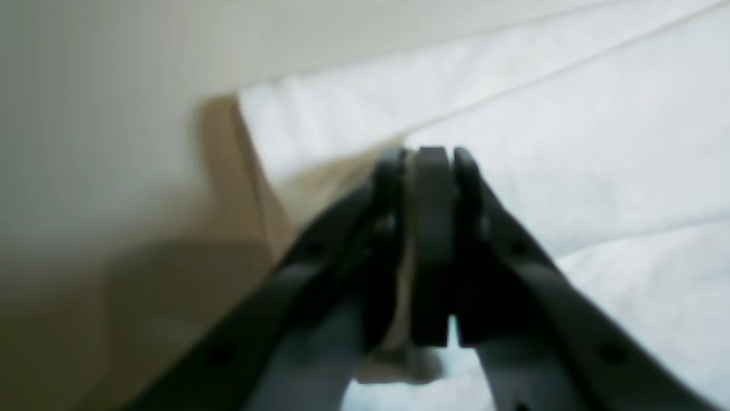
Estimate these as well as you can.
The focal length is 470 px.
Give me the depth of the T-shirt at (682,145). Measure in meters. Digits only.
0.145
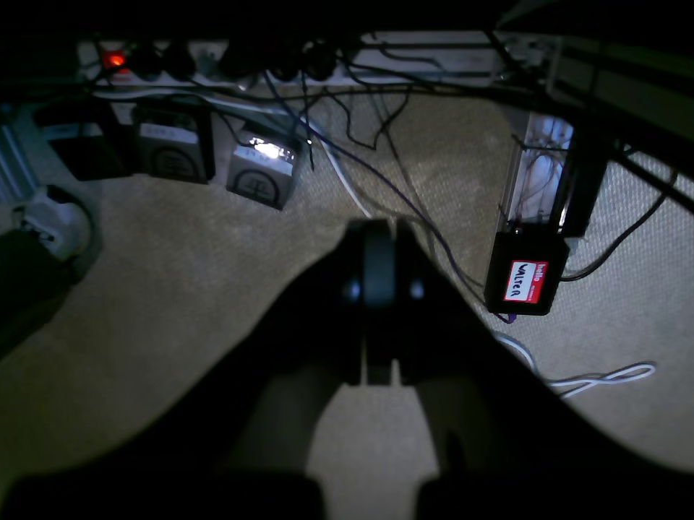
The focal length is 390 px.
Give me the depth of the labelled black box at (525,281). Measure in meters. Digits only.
0.583
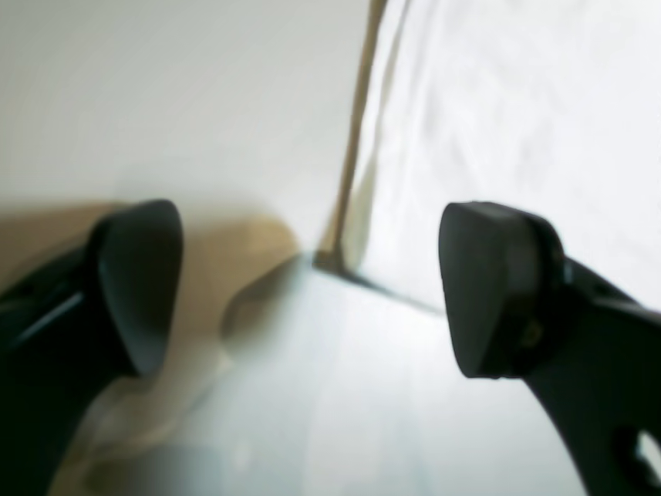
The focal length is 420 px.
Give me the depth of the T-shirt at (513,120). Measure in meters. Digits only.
0.198
